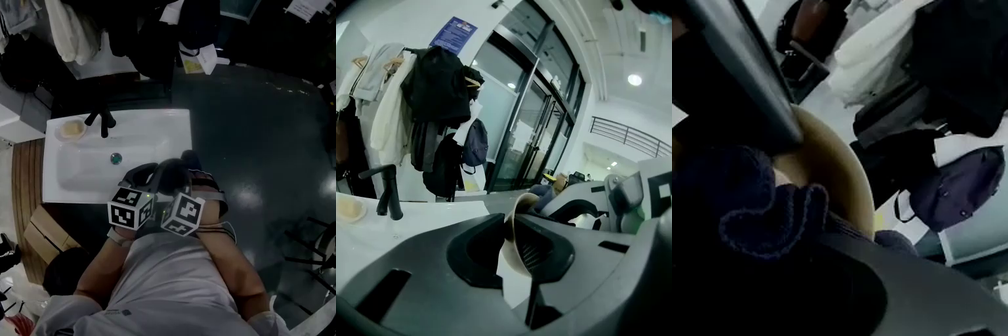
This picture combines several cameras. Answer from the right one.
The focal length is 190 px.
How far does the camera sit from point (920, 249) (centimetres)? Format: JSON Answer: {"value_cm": 151.7}
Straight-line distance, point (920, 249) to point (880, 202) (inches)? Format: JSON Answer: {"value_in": 36.8}
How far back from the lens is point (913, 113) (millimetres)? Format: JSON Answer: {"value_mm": 676}
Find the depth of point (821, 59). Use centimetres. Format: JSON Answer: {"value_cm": 107.2}
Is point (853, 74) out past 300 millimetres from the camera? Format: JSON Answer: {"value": true}
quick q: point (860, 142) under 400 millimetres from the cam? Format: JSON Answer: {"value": false}
